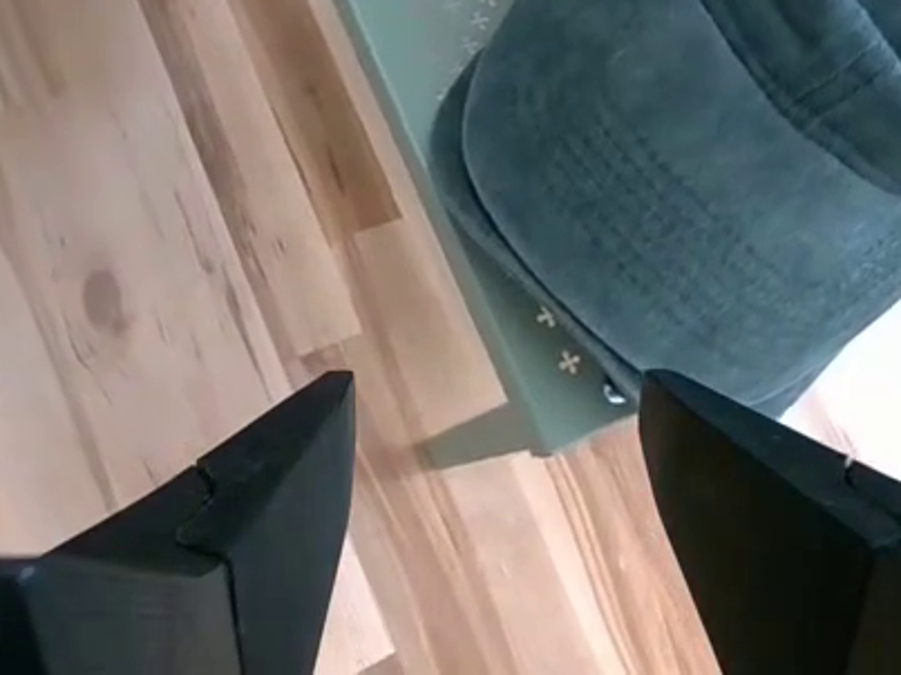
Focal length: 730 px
Q: How far would my fingertips travel in a straight line to get to the small perforated stand at (x=410, y=1)? Answer in cm. Number only.
A: 18.0
